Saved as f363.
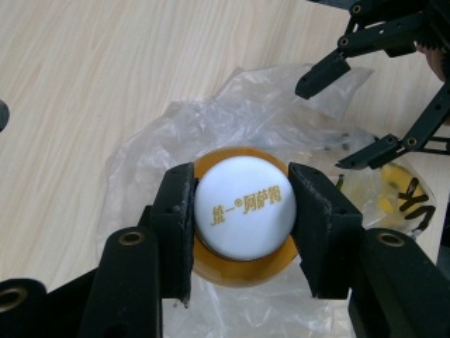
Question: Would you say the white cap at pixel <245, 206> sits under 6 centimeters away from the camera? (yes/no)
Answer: no

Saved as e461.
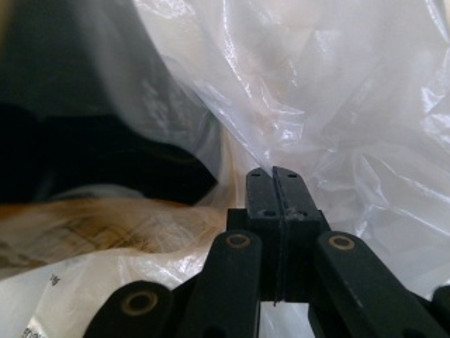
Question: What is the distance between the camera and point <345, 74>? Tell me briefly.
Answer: 13.1 centimeters, roughly.

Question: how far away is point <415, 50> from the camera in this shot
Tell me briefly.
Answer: Close to 11.4 centimeters.

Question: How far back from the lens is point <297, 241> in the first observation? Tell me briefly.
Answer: It's roughly 9.4 centimeters from the lens.

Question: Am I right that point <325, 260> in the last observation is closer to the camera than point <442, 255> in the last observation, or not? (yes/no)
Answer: yes

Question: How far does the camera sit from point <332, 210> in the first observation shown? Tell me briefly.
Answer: I'd estimate 7.5 centimeters.

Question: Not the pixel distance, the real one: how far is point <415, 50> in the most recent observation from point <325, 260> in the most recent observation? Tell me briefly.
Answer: Around 9.6 centimeters.

